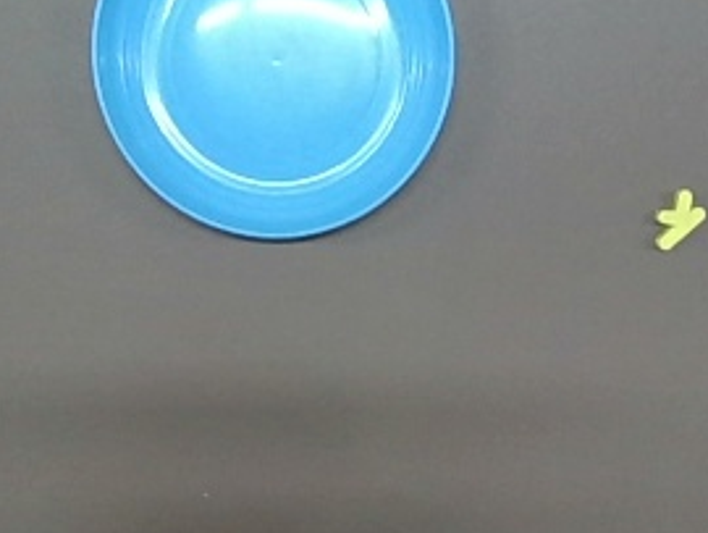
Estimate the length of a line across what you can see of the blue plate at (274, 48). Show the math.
True span ≈ 19.7 cm
Edge pixels: (93, 52), (452, 52)
Span in pixels = 452 − 93 = 359 px
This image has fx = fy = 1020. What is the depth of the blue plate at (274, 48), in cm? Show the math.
Distance = focal length × true span ÷ span in pixels = 1020 × 19.7 ÷ 359 = 56.0 cm
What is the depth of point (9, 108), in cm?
57.8
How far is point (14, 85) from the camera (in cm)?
57.6
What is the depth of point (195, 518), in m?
0.626
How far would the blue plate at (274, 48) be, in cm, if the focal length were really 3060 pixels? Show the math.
Distance = focal length × true span ÷ span in pixels = 3060 × 19.7 ÷ 359 = 167.9 cm
